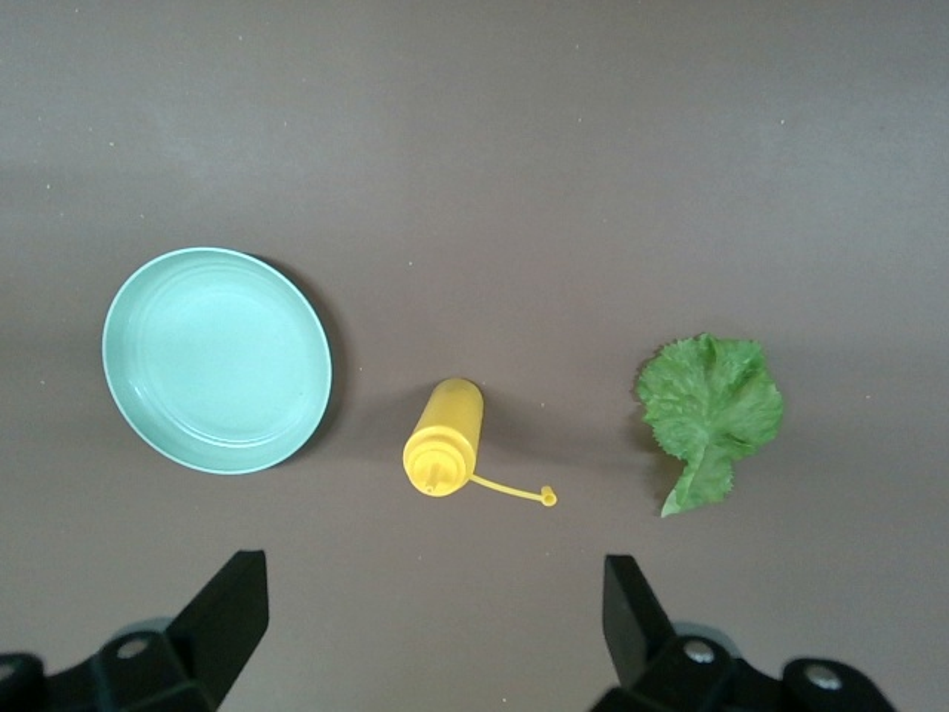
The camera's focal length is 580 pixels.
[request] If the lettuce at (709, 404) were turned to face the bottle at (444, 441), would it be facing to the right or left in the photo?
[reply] Left.
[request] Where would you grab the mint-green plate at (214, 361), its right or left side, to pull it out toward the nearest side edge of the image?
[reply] Left.
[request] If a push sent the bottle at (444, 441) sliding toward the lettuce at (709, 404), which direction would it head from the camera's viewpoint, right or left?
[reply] Right.
